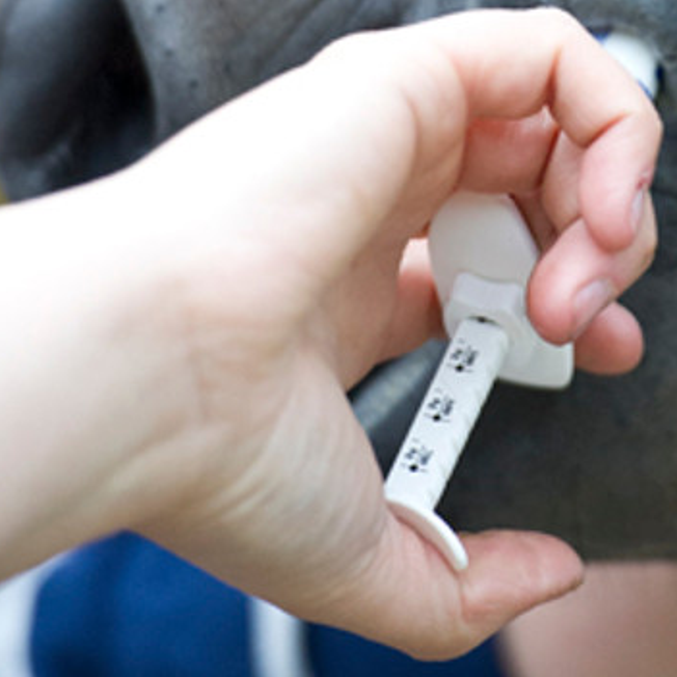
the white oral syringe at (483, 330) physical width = 3.5 cm
